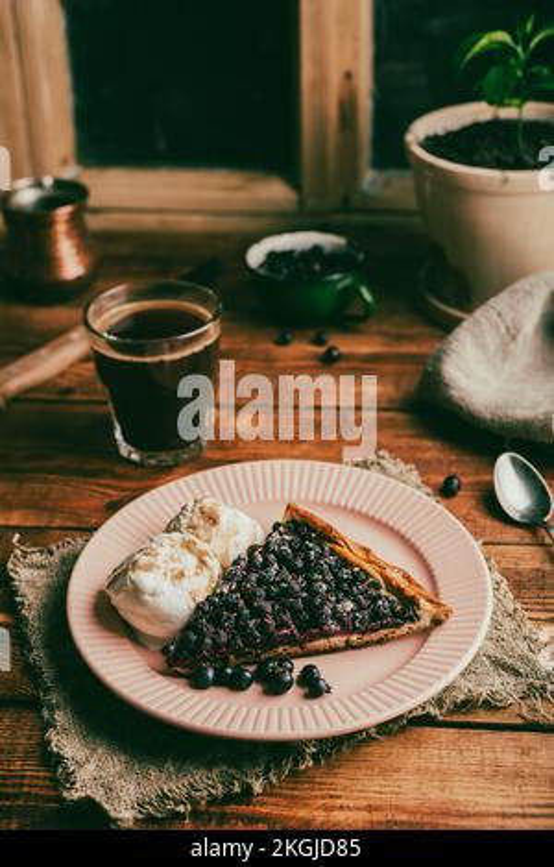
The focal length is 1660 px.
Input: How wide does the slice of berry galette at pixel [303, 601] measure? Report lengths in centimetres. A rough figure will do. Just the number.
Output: 8
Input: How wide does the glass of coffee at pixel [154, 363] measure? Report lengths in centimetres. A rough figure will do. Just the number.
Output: 8
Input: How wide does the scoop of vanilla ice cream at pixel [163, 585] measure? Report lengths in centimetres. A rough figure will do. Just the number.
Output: 6
